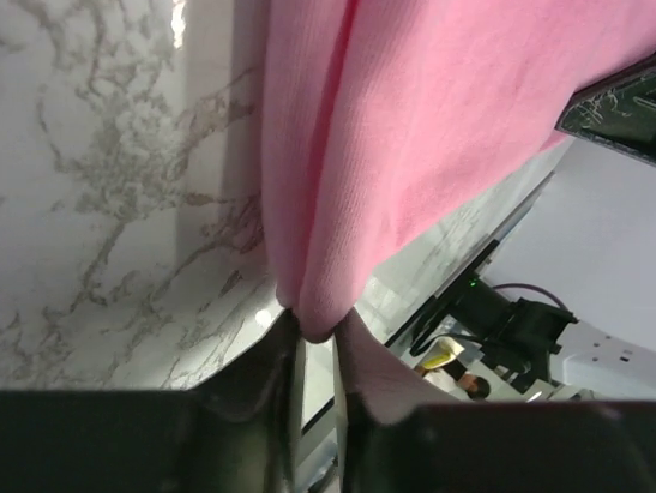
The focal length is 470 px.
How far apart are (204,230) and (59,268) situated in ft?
0.101

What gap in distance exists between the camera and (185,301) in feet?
0.361

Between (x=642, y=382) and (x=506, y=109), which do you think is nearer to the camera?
(x=506, y=109)

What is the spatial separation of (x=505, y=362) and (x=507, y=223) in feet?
0.675

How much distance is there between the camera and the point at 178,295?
10.6 cm

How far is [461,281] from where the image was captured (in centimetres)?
58.3

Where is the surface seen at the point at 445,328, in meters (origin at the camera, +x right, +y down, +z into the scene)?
(0.151, 0.105, 0.606)

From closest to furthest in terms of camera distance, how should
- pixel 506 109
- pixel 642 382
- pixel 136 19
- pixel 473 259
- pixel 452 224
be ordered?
pixel 136 19
pixel 506 109
pixel 452 224
pixel 642 382
pixel 473 259

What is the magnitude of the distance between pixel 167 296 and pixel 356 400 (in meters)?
0.053

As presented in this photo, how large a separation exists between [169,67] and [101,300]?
0.045 meters

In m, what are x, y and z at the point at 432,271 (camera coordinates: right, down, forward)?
(0.087, 0.021, 0.393)

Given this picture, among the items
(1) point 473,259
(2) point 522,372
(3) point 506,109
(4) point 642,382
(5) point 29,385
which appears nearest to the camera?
(5) point 29,385

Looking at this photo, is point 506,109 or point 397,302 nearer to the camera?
point 506,109

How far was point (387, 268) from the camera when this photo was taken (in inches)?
10.10

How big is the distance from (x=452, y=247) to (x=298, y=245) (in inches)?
12.29

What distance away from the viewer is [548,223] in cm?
83.1

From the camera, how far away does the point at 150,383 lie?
0.401 feet

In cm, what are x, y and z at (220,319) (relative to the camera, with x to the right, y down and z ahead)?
(-3.0, 2.1, 13.1)

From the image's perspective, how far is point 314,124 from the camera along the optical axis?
0.282 ft

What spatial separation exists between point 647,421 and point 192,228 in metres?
0.080

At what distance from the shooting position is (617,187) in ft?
2.397

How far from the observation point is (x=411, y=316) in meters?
0.504

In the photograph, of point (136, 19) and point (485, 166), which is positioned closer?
point (136, 19)
